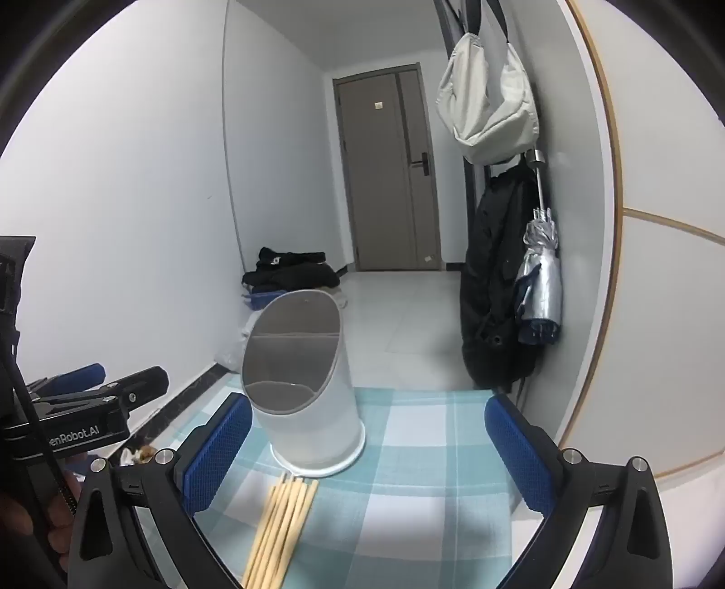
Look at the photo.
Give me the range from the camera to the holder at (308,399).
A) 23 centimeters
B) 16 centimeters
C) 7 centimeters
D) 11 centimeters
A) 23 centimeters
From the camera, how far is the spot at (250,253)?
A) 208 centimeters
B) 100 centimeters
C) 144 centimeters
C) 144 centimeters
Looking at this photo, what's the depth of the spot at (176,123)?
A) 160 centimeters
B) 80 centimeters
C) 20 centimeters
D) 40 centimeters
B) 80 centimeters
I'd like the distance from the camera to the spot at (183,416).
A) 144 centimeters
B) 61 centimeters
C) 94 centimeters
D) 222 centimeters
C) 94 centimeters
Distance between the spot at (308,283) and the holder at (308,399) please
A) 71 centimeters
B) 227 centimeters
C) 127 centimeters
C) 127 centimeters
